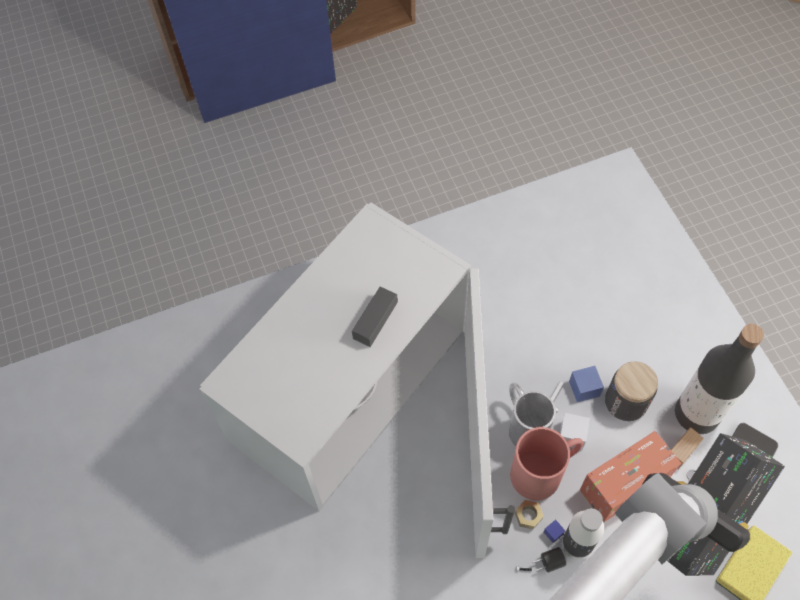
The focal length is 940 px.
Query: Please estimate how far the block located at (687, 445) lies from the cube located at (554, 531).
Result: around 0.8 feet
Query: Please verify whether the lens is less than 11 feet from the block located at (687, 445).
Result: yes
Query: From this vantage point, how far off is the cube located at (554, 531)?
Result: around 4.8 feet
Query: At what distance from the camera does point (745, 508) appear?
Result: around 3.8 feet
